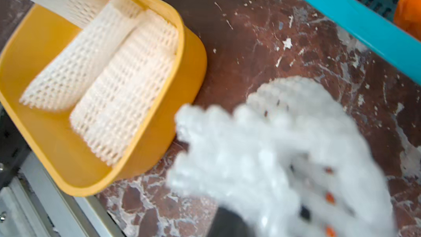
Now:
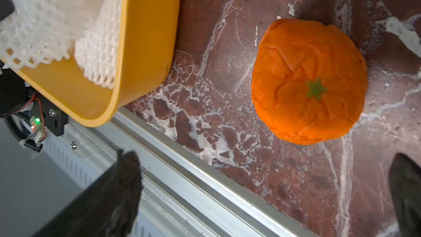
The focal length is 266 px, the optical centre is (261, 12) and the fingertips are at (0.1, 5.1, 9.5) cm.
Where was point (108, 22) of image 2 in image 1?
[131, 96]
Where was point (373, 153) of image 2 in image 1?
out of view
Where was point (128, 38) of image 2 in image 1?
[151, 121]
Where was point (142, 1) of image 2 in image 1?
[175, 91]
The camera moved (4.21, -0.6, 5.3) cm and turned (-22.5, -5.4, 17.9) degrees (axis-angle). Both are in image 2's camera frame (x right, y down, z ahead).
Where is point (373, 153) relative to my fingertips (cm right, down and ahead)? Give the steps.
In image 1: out of view, so can't triangulate
Estimated depth ≈ 17.2 cm
Right of the camera ≈ 7.2 cm
Down from the camera ≈ 8.5 cm
Offset = (right, down, depth) - fingertips = (7.2, 8.5, 17.2) - (0.1, 5.1, 9.5) = (7.1, 3.4, 7.7) cm
If I closed now, would that point be between the fingertips? no
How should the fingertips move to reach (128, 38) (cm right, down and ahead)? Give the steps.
In image 1: (151, 121)
Lens distortion: small
Without the rotation = (151, 121) rotated by (22.5, 5.4, -17.9) degrees = (206, 32)
Disparity in x = 206 - 128 = 78 px
Pixels from centre = 206 - 261 = -55 px
Depth = (focal length × move right - pixels from centre × move ahead) / disparity = (266 × 4.21 - (-55) × 5.3) / 78 = (1119.86 - (-291.5)) / 78 = 1411.36 / 78 = 18.1 cm
Right of the camera ≈ -9.1 cm
Down from the camera ≈ 1.6 cm
Offset = (right, down, depth) - fingertips = (-9.1, 1.6, 18.1) - (0.1, 5.1, 9.5) = (-9.2, -3.5, 8.6) cm
If I closed now, would that point be between the fingertips? no
